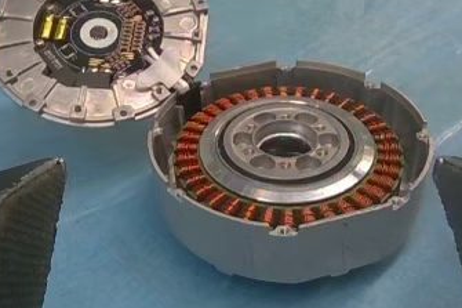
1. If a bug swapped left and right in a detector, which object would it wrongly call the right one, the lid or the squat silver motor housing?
The lid.
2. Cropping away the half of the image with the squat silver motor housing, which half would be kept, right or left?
Left.
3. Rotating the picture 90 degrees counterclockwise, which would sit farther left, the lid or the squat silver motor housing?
The lid.
